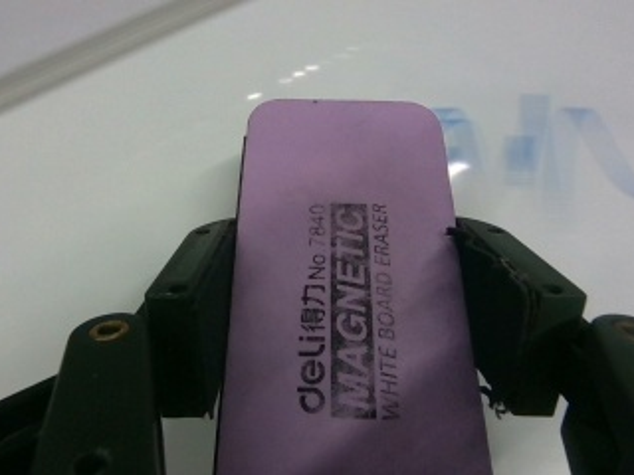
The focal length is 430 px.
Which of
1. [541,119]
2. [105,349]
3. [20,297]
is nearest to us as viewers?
[105,349]

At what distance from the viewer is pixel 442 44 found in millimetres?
162

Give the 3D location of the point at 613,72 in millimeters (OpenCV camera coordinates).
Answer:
(105, -59, 155)

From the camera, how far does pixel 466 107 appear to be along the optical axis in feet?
0.489

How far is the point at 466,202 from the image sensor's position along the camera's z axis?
133mm

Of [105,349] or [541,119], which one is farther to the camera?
[541,119]

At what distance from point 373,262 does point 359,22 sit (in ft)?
0.397

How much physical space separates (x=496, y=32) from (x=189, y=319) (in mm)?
159

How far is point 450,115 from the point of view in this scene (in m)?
0.148

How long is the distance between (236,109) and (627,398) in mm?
135

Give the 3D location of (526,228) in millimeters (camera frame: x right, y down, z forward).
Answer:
(62, -3, 129)

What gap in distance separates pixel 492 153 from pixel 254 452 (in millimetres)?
116

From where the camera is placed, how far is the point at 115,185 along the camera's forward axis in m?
0.139

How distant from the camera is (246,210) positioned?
0.090 metres

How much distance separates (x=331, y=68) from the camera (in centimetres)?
15.8

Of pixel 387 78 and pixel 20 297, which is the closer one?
pixel 20 297

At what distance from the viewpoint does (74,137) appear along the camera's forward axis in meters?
0.148
